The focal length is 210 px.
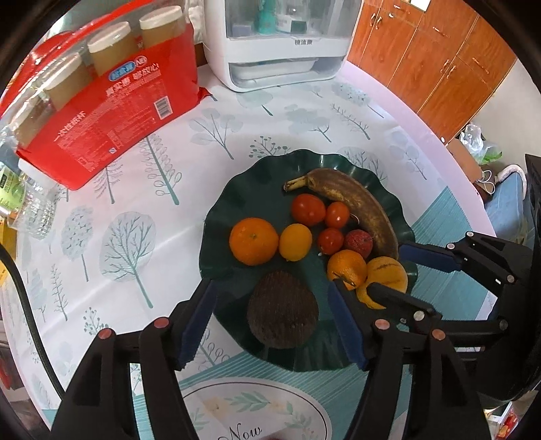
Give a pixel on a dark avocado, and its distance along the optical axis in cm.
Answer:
[282, 310], 15.0 cm

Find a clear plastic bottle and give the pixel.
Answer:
[34,210]

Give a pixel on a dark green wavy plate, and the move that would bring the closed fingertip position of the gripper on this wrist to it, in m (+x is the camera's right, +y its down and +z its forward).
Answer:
(237, 190), offset (-0.034, -0.077, 0.088)

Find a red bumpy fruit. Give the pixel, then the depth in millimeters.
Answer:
[358,242], 198 millimeters

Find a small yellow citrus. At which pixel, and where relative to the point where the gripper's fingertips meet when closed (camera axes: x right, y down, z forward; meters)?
[295, 242], offset (0.025, -0.023, 0.063)

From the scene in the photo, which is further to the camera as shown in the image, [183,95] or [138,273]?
[183,95]

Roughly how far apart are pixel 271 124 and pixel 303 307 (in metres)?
0.253

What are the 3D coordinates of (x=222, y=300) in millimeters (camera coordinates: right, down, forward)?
(-44, 67, 183)

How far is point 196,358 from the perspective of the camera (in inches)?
7.14

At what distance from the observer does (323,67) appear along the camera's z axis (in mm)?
309

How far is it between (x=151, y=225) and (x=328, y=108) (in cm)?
32.9

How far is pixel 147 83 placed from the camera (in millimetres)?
182

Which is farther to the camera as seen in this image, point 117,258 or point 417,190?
point 417,190

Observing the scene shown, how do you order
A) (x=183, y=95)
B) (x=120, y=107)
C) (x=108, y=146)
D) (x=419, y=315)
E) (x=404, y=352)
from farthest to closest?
(x=183, y=95) → (x=108, y=146) → (x=120, y=107) → (x=419, y=315) → (x=404, y=352)

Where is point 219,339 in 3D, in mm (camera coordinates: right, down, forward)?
(-51, 114, 191)

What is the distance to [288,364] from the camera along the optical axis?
16.3cm

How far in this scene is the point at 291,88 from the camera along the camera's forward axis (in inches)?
12.54

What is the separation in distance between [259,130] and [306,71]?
188 mm

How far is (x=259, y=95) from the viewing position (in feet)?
1.001

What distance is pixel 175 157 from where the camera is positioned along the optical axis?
0.256 meters

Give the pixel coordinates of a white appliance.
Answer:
(277, 44)

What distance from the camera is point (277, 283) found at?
16.6cm

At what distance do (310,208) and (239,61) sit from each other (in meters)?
0.241
